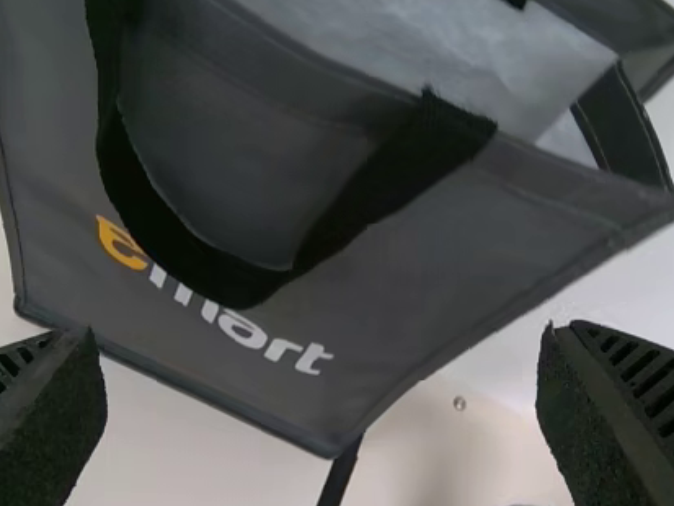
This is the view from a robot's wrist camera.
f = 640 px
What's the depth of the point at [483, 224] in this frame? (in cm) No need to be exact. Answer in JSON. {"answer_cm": 25}
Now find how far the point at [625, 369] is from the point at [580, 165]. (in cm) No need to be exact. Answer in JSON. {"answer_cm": 14}
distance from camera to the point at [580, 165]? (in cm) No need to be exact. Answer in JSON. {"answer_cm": 22}
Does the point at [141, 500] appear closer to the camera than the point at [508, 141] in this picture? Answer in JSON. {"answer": false}
